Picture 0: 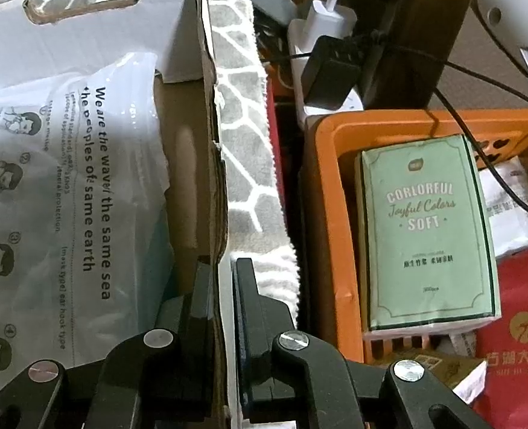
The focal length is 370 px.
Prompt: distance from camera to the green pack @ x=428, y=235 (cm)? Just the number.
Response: 21.3

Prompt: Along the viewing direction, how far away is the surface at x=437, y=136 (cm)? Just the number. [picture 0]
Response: 25.7

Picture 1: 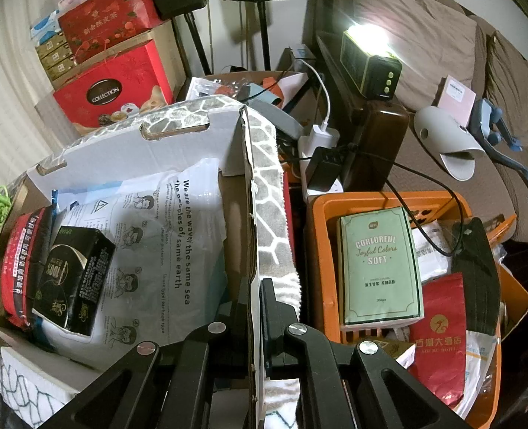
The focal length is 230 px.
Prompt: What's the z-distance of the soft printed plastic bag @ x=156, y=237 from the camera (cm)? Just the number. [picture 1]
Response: 14.8

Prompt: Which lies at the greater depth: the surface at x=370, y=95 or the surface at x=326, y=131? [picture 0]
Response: surface at x=370, y=95

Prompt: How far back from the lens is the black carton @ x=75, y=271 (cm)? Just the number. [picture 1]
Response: 10.9

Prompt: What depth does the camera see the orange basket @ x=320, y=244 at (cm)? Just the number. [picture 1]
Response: 22.7

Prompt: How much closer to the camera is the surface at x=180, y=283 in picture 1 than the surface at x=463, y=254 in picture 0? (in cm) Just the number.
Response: 7.1

